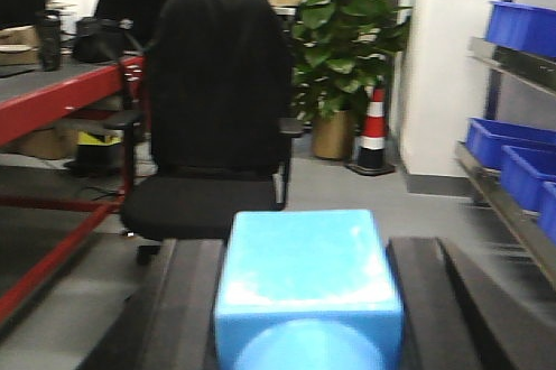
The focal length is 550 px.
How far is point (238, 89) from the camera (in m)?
1.985
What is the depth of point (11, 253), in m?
2.203
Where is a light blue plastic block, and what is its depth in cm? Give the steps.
Location: (309, 310)
Endpoints: (214, 312), (402, 312)
Span in pixels = 402 − 214 = 188 px
True span ≈ 2.9 cm
Depth = focal length × true span / span in pixels = 550 × 2.9 / 188 = 8.5 cm
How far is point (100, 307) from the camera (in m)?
1.906
